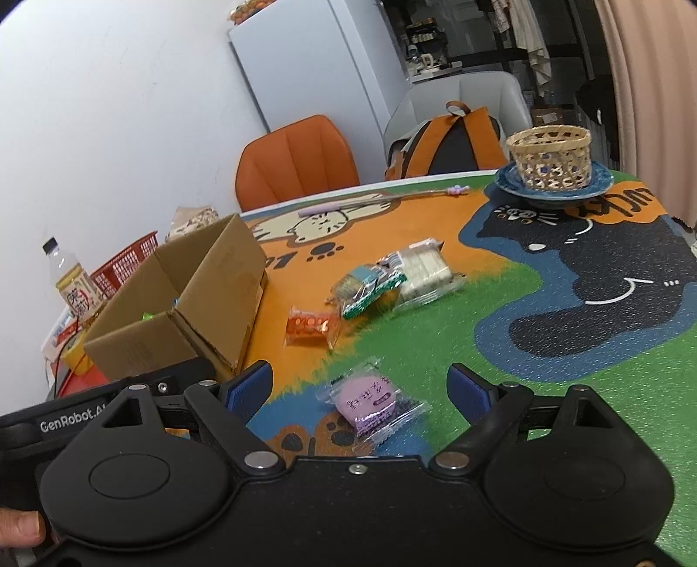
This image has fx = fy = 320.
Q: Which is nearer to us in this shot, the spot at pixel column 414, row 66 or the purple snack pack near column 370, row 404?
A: purple snack pack near column 370, row 404
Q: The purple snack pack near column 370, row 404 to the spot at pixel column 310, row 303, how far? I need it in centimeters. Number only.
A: 17.5
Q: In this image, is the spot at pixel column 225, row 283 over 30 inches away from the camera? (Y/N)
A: N
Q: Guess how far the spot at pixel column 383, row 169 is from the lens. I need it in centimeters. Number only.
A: 120.3
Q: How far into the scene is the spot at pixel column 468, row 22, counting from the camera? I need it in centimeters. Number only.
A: 218.2
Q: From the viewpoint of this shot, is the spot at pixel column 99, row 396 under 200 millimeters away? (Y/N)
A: Y
